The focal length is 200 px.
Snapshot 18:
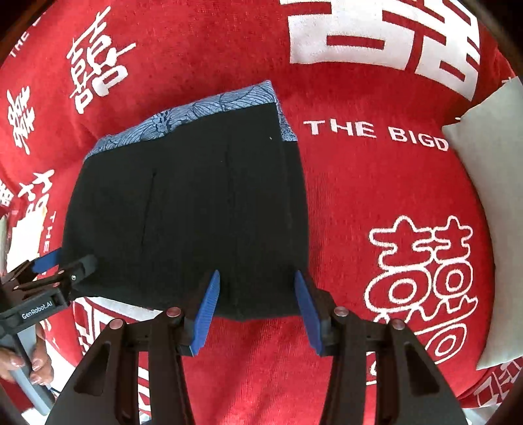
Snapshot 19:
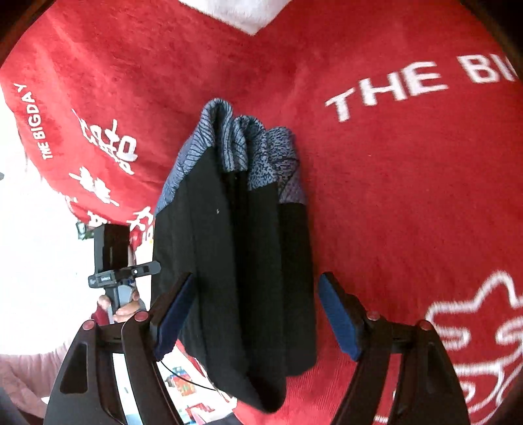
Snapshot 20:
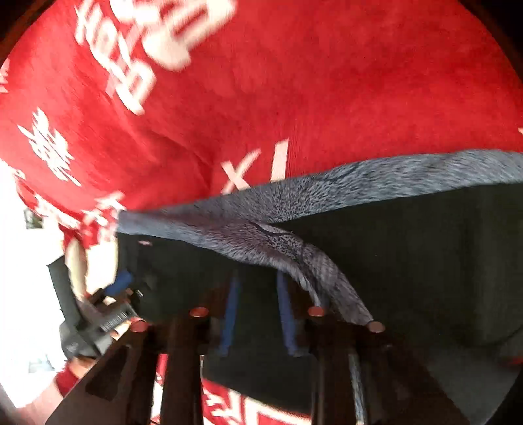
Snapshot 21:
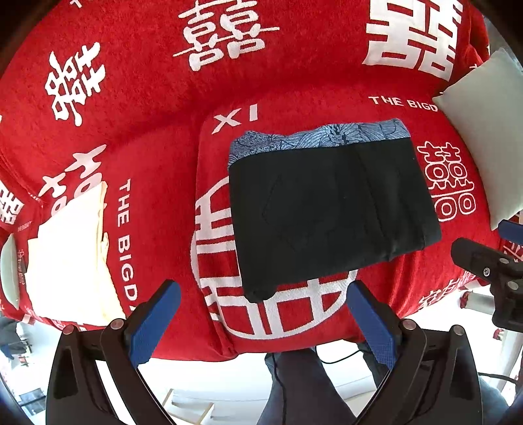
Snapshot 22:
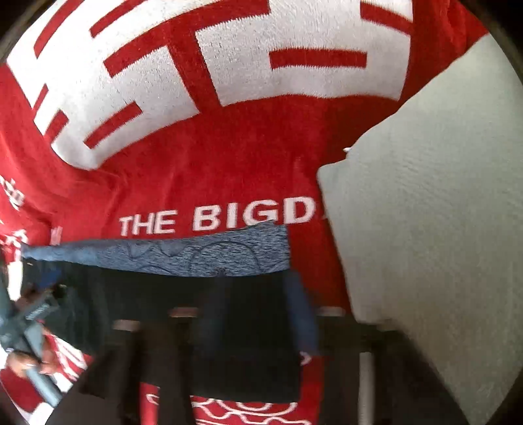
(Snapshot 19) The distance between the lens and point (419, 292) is 7.4 cm.
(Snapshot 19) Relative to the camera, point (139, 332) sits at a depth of 6.2 cm.
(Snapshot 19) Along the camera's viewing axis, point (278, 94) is 16.2 cm out.
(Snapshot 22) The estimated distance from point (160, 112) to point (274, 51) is 13.2 cm.
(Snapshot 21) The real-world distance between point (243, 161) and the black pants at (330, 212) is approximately 12.5 cm.
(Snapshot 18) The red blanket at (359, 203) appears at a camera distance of 18.2 cm.
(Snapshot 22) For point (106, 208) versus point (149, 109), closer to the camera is point (149, 109).
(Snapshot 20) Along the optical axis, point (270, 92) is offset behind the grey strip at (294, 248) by 2.5 cm.
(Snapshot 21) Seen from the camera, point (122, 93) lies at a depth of 26.5 cm.
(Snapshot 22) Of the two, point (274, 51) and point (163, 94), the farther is point (163, 94).
